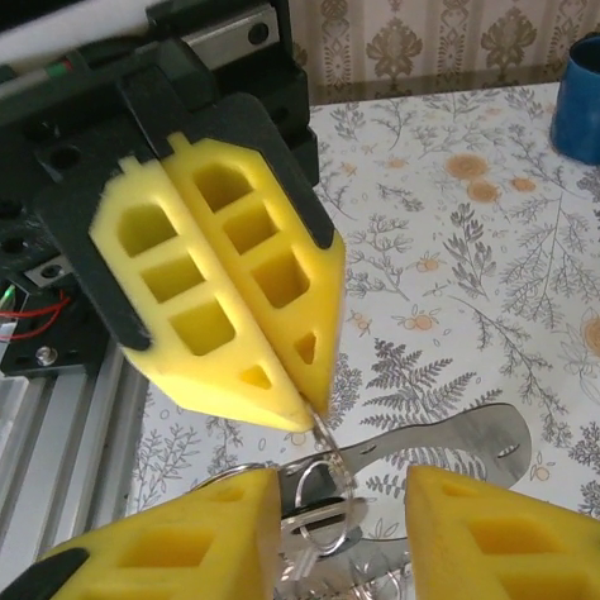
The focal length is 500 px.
Prompt: How distant is the flat silvery key at pixel <467, 442> from the gripper fingertips? (in m) Tell me briefly.
Response: 0.220 m away.

